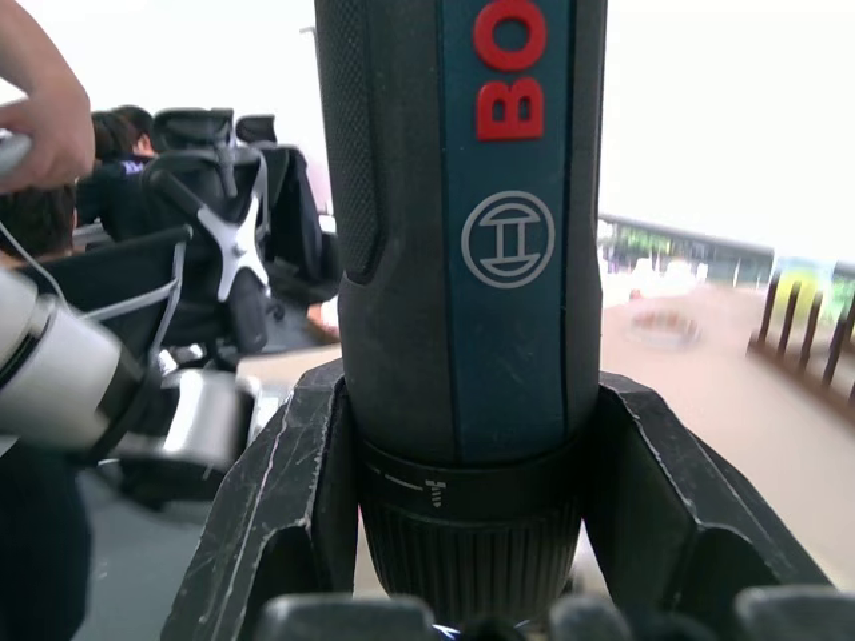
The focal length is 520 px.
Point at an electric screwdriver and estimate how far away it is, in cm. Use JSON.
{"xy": [464, 103], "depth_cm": 5.7}
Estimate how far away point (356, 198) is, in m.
0.063
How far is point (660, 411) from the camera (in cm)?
7.2
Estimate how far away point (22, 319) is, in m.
0.231
